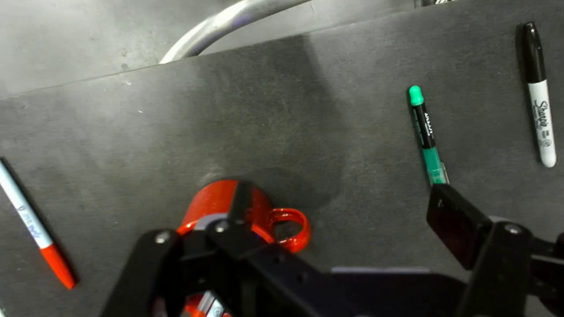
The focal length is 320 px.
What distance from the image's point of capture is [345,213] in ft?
1.035

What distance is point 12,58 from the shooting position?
0.957 feet

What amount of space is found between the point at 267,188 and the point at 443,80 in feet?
0.591

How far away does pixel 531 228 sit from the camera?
0.329 meters

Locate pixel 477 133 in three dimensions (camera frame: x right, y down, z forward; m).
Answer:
(0.177, -0.023, 0.294)

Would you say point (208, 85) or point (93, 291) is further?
point (93, 291)

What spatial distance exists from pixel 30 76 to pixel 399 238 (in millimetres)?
380

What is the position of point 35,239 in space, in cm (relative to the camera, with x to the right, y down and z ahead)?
(-23.0, 7.5, 30.1)

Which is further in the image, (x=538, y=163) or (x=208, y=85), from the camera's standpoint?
(x=538, y=163)

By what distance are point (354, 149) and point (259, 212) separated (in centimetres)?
10.6

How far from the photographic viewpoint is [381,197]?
31.1cm

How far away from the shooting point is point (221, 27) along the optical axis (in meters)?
0.263

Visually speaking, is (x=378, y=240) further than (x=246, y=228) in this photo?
Yes

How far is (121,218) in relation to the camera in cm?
30.8

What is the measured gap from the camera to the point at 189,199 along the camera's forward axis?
30.5 centimetres

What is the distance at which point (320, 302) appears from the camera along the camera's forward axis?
72 mm

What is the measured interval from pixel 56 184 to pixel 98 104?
0.089 meters
